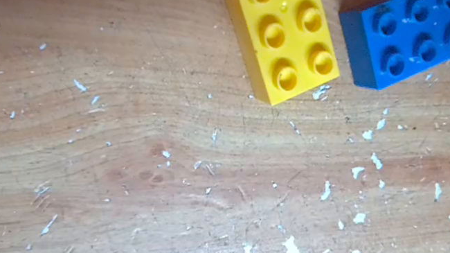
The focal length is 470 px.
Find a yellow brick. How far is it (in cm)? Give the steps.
Position in the image: (273, 0)
Edge pixels: (240, 43), (325, 16)
Span in the image = sqrt((325 - 240)**2 + (43 - 16)**2) = 89 px
Actual span ~ 3.5 cm
Depth = focal length * actual span / span in the image = 470 * 3.5 / 89 = 18.5 cm
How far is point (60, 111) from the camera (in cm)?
17.7
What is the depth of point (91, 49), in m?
0.177
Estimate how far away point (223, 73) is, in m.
0.194
